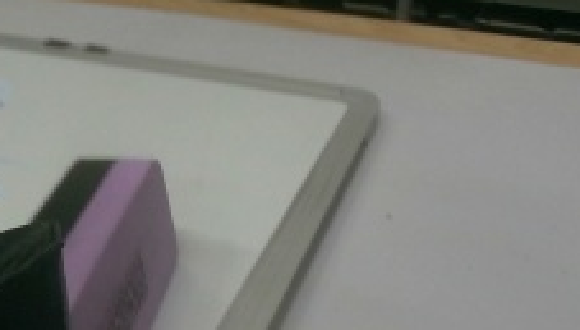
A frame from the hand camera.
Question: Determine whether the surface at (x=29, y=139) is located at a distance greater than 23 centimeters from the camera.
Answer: yes

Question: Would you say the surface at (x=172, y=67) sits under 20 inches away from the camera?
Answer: yes

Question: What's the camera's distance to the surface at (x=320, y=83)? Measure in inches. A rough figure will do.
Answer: 14

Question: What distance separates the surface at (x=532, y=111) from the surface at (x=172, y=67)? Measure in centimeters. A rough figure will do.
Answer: 22

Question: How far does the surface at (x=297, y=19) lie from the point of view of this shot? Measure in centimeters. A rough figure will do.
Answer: 51

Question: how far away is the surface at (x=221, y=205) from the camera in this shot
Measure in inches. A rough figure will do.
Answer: 10

